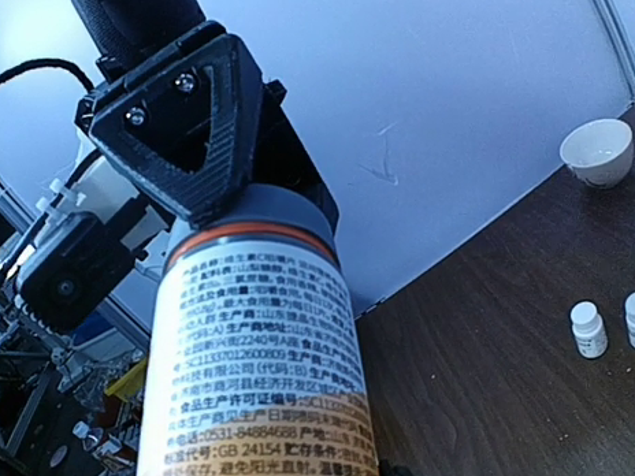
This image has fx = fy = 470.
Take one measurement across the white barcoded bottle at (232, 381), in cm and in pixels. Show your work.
Actual size: about 4.5 cm
Edge pixels: (147, 381), (363, 381)
Size in the image = 363 - 147 = 216 px
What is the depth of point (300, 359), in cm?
8.6
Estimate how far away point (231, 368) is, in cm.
8.3
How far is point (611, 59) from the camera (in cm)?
61.3
